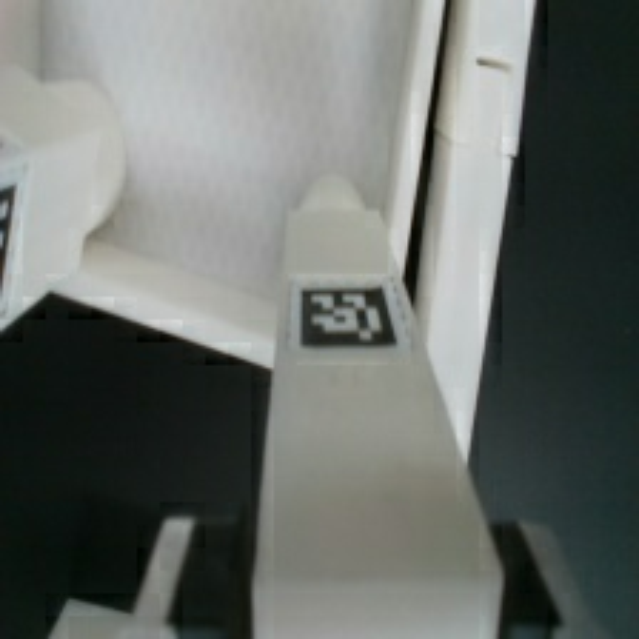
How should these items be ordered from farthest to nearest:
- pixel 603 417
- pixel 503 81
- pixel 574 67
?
pixel 603 417, pixel 574 67, pixel 503 81

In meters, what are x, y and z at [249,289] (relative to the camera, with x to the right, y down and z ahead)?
(-0.031, -0.006, 0.190)

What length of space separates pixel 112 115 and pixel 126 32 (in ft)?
0.062

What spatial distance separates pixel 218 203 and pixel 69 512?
0.374 ft

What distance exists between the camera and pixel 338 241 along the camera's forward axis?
0.435 feet

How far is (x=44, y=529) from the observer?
216mm

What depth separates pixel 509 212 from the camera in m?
0.183

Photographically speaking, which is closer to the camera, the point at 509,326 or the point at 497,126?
the point at 497,126

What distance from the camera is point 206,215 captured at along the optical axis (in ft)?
0.607

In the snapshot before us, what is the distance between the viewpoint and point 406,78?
6.12 inches

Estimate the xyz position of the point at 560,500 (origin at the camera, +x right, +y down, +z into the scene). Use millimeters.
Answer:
(107, 47, 204)

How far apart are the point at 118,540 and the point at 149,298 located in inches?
3.16

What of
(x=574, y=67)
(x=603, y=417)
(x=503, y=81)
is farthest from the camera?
(x=603, y=417)

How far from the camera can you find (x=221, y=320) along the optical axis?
0.592 ft

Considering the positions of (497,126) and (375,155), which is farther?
(375,155)

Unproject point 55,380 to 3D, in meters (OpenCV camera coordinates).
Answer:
(-0.120, 0.017, 0.203)

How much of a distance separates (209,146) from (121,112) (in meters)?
0.036

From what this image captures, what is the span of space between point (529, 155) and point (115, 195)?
165 millimetres

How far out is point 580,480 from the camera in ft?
0.663

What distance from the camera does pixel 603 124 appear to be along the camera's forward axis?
0.577 feet

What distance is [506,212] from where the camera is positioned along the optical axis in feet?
0.600

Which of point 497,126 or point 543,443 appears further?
point 543,443

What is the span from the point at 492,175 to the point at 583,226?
0.059 metres
